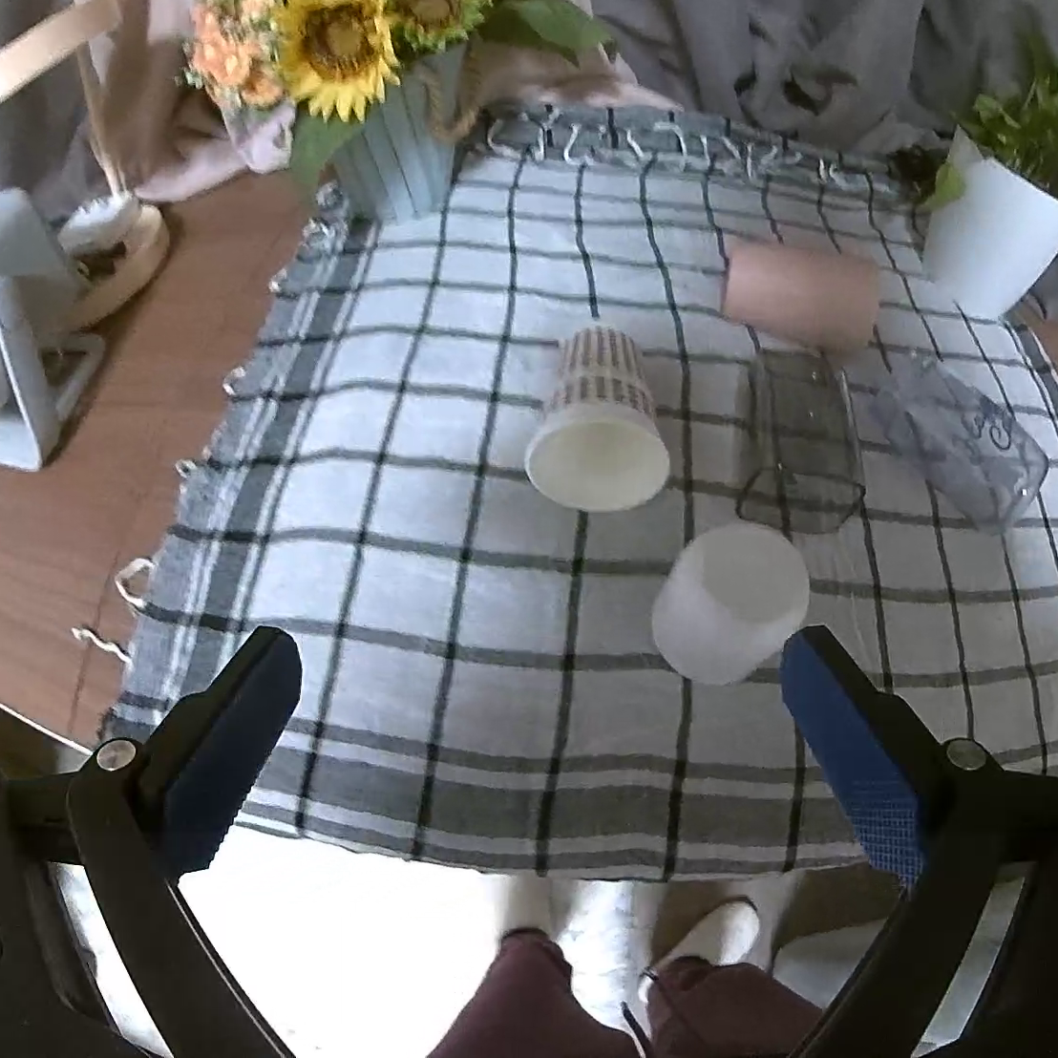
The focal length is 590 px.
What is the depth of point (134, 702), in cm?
25.4
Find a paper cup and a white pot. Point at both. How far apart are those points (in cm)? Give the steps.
Paper cup: at (597, 452), depth ~ 29.2 cm
White pot: at (995, 237), depth ~ 36.2 cm
Difference across the image ~ 40.7 cm
Depth difference = 36.2 - 29.2 = 7.0 cm
Total distance = sqrt(difference across the image**2 + depth difference**2) = sqrt(40.7**2 + 7.0**2) = 41.3 cm
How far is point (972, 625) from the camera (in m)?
0.276
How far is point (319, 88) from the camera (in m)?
0.304
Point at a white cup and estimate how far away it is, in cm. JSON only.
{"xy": [735, 594], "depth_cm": 23.1}
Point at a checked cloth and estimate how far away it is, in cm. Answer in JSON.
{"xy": [491, 710], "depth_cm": 26.3}
